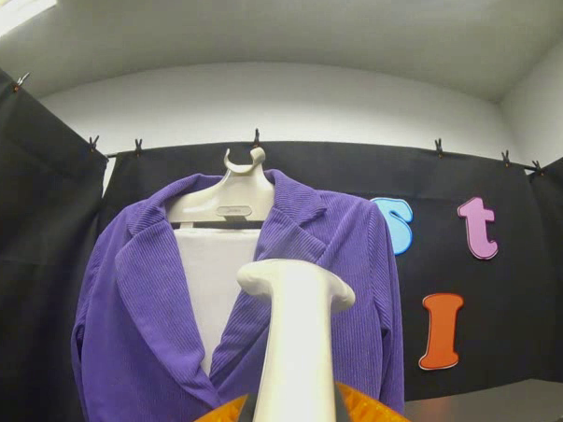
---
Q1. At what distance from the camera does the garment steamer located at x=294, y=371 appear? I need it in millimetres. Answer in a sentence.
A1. The camera is separated from the garment steamer located at x=294, y=371 by 105 mm.

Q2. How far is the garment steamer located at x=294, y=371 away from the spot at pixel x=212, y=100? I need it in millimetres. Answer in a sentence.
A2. From the garment steamer located at x=294, y=371 to the spot at pixel x=212, y=100 it is 2223 mm.

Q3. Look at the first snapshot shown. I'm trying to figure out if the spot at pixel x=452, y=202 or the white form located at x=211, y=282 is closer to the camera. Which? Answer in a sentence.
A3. From the camera's viewpoint, the closer of the spot at pixel x=452, y=202 and the white form located at x=211, y=282 is the white form located at x=211, y=282.

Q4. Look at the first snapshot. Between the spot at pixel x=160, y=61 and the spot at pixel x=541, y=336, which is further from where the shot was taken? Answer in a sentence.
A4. Checking the spot at pixel x=541, y=336 against the spot at pixel x=160, y=61, the farther from the camera turns out to be the spot at pixel x=160, y=61.

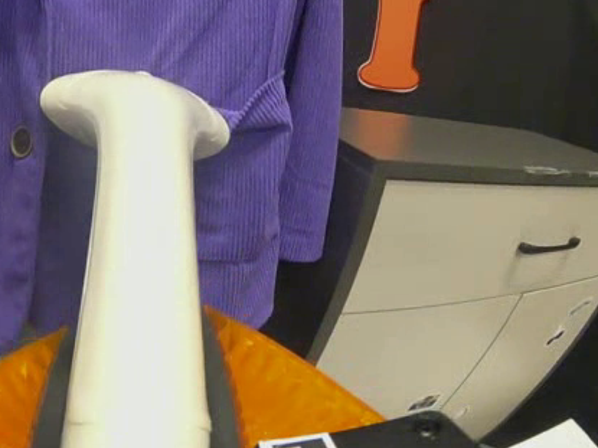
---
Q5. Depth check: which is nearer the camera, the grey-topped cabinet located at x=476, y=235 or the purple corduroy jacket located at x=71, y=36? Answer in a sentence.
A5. The nearer to the camera, of the grey-topped cabinet located at x=476, y=235 and the purple corduroy jacket located at x=71, y=36, is the purple corduroy jacket.

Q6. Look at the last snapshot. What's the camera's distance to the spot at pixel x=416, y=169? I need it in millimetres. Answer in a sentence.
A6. The z-distance from the camera to the spot at pixel x=416, y=169 is 398 mm.

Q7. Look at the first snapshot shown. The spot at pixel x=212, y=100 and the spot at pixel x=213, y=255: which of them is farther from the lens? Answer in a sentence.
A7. Checking the spot at pixel x=212, y=100 against the spot at pixel x=213, y=255, the farther from the camera turns out to be the spot at pixel x=212, y=100.

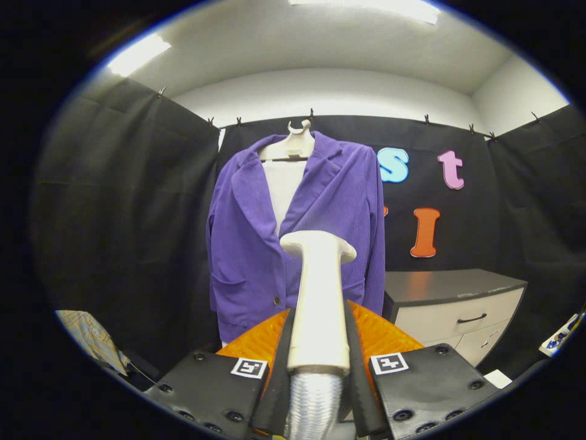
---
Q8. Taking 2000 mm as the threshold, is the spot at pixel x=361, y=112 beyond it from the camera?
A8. No

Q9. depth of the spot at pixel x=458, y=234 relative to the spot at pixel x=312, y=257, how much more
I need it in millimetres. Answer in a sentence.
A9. The distance from the camera to the spot at pixel x=458, y=234 exceeds that to the spot at pixel x=312, y=257 by 732 mm.

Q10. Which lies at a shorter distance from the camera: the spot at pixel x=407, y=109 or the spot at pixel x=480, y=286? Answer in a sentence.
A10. Checking the spot at pixel x=407, y=109 against the spot at pixel x=480, y=286, the one with less depth is the spot at pixel x=480, y=286.

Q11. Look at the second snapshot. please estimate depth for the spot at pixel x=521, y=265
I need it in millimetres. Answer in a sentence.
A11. Along the camera's viewing axis, the spot at pixel x=521, y=265 is 519 mm out.

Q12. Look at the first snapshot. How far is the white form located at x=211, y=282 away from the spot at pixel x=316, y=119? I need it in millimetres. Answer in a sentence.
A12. The Euclidean distance from the white form located at x=211, y=282 to the spot at pixel x=316, y=119 measures 1792 mm.

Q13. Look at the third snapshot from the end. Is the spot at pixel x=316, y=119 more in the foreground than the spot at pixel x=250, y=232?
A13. No

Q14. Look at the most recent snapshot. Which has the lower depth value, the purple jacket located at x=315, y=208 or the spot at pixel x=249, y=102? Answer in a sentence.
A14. When the purple jacket located at x=315, y=208 and the spot at pixel x=249, y=102 are compared by distance to the camera, the closer is the purple jacket located at x=315, y=208.

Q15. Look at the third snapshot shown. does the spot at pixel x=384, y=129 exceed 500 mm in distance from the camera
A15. Yes

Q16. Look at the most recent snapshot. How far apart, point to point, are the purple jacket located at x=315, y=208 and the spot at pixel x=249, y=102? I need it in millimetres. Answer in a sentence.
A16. Measured in 3D, the distance from the purple jacket located at x=315, y=208 to the spot at pixel x=249, y=102 is 2056 mm.

